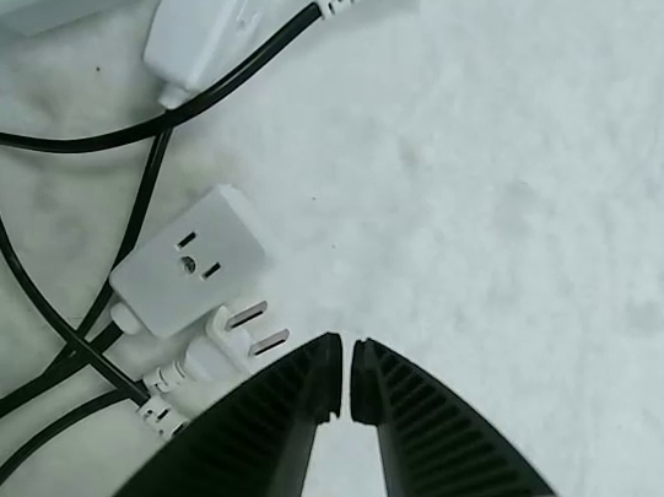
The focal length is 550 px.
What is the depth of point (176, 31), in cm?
15.9
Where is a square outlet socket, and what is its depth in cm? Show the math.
Pixel: (188, 275)
Endpoints: (134, 312), (257, 218)
Size in pixels = √((257 - 134)² + (312 - 218)²) = 155 px
Physical size ≈ 4.9 cm
Depth = focal length × physical size / size in pixels = 550 × 4.9 / 155 = 17.4 cm
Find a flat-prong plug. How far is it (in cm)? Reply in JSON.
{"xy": [225, 340], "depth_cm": 18.0}
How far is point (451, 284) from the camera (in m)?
0.196
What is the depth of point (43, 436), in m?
0.191
